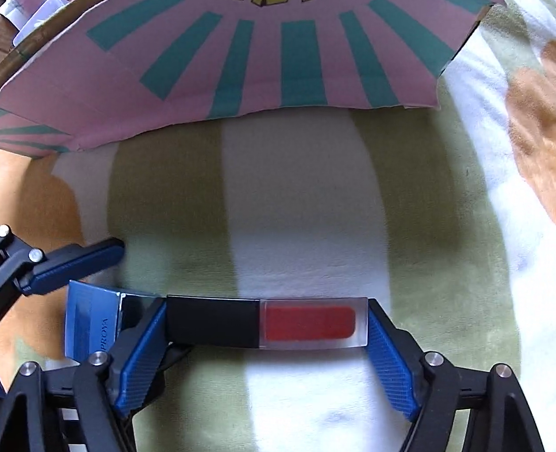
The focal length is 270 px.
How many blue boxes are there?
Just one
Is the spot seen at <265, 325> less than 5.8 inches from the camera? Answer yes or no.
Yes
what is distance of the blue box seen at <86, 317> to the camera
3.3 inches
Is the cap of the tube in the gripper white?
No, the cap of the tube is black.
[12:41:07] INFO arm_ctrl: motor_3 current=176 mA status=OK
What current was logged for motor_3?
176 mA
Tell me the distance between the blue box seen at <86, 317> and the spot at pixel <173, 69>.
4.2 inches
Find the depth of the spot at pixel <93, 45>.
2.5 inches
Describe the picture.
A gripper's black and blue fingers hold a small clear tube with a black cap and red contents above a striped cloth, with a small blue box to the left and a pink and green striped box at the top.
